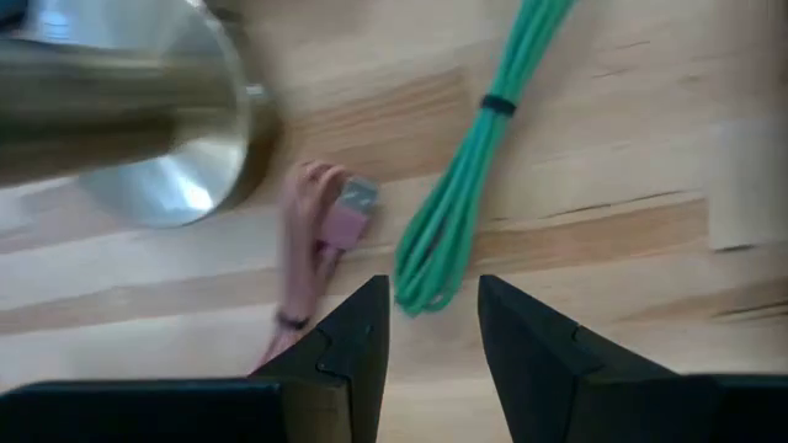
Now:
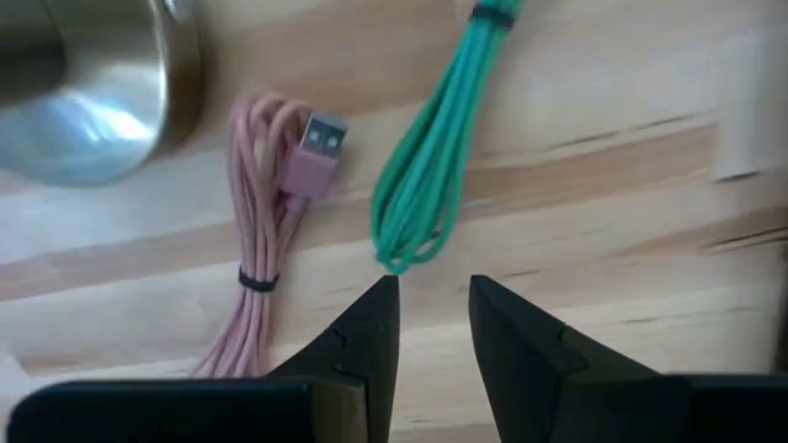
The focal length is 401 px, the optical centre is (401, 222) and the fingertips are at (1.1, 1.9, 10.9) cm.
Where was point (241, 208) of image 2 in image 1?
[284, 253]
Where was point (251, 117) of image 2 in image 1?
[302, 176]
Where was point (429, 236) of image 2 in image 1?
[442, 289]
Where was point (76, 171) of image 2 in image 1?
[159, 216]
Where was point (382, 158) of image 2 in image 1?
[406, 218]
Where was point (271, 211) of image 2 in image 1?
[309, 257]
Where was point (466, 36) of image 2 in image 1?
[475, 120]
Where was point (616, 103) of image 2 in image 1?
[611, 178]
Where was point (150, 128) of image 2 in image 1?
[224, 185]
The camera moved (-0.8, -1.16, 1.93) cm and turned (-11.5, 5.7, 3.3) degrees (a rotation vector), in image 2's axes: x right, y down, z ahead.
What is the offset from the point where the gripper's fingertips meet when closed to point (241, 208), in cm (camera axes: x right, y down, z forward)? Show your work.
Match in image 1: (284, 253)
Lens distortion: small
Without the rotation = (284, 253) rotated by (11.5, -5.7, -3.3) degrees = (238, 180)
Parallax in y = 180 - 208 = -28 px
Pixels from centre = 180 - 222 = -42 px
Depth = (focal length · move down - pixels from centre · move ahead) / parallax = (401 · (-1.16) - (-42) · 1.93) / (-28) = (-465.16 - (-81.06)) / (-28) = -384.1 / (-28) = 13.7 cm
Right of the camera = (x - centre x) · depth / focal length = (241 - 401) · 13.7 / 401 = -5.5 cm
Down from the camera = (y - centre y) · depth / focal length = (208 - 222) · 13.7 / 401 = -0.5 cm
Offset = (right, down, depth) - fingertips = (-5.5, -0.5, 13.7) - (1.1, 1.9, 10.9) = (-6.6, -2.4, 2.8) cm
Would closing now pinch that exact spot? no
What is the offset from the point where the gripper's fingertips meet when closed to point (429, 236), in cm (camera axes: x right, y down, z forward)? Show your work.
Match in image 1: (442, 289)
Lens distortion: small
Without the rotation = (442, 289) rotated by (11.5, -5.7, -3.3) degrees = (403, 206)
Parallax in y = 206 - 236 = -30 px
Pixels from centre = 206 - 222 = -16 px
Depth = (focal length · move down - pixels from centre · move ahead) / parallax = (401 · (-1.16) - (-16) · 1.93) / (-30) = (-465.16 - (-30.88)) / (-30) = -434.28 / (-30) = 14.5 cm
Right of the camera = (x - centre x) · depth / focal length = (429 - 401) · 14.5 / 401 = 1.0 cm
Down from the camera = (y - centre y) · depth / focal length = (236 - 222) · 14.5 / 401 = 0.5 cm
Offset = (right, down, depth) - fingertips = (1.0, 0.5, 14.5) - (1.1, 1.9, 10.9) = (-0.1, -1.4, 3.6) cm
Would closing now pinch that exact spot? no
